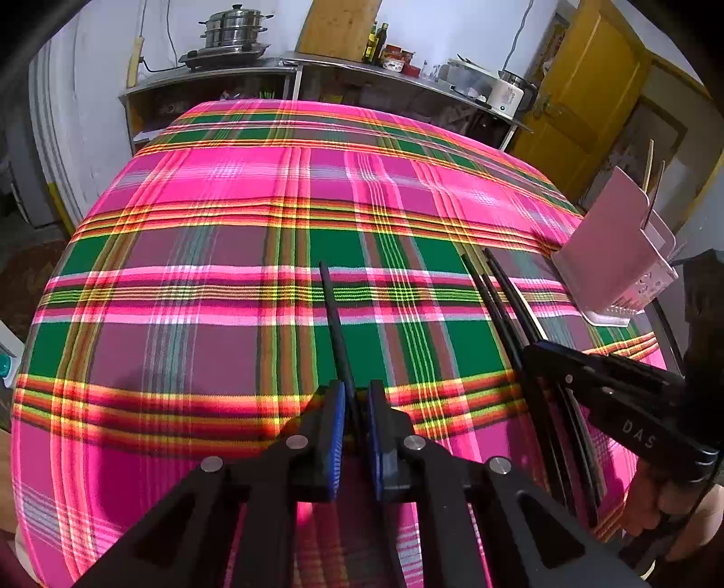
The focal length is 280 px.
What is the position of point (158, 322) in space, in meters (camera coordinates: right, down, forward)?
(-0.107, 0.003, 0.121)

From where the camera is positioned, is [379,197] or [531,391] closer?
[531,391]

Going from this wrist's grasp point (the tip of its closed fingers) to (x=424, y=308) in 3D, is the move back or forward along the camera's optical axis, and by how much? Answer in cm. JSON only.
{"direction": "forward", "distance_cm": 3.8}

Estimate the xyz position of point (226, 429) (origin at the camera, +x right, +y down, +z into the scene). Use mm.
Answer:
(-58, 50, 106)

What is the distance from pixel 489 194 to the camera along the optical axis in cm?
29.0

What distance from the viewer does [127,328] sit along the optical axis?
113 millimetres

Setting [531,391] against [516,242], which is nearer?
[531,391]

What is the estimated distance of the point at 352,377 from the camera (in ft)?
0.438

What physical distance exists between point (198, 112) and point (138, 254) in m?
0.329

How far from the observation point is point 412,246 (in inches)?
7.76

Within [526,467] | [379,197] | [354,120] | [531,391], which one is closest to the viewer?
[526,467]

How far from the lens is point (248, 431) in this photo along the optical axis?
0.356 ft

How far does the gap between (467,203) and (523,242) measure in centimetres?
7.3

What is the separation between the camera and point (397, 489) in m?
0.066

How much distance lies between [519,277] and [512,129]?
4.324ft

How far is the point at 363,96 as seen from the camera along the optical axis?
3.548ft

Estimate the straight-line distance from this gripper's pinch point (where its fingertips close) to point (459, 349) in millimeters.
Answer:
68

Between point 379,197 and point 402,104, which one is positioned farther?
point 402,104

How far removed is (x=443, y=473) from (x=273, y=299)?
0.392 feet

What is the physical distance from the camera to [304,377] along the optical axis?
128mm

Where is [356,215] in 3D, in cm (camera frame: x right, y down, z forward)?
(-0.2, -7.7, 20.1)

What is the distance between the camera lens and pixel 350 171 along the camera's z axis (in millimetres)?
237

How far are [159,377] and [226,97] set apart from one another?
1204 millimetres

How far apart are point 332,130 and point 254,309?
0.918ft

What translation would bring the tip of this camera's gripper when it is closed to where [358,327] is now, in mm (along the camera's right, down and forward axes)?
(0, -29, 19)

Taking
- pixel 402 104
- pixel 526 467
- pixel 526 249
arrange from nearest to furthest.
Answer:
1. pixel 526 467
2. pixel 526 249
3. pixel 402 104

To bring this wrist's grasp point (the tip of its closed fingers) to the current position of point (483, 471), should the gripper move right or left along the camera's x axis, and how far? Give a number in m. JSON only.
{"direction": "right", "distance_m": 0.037}
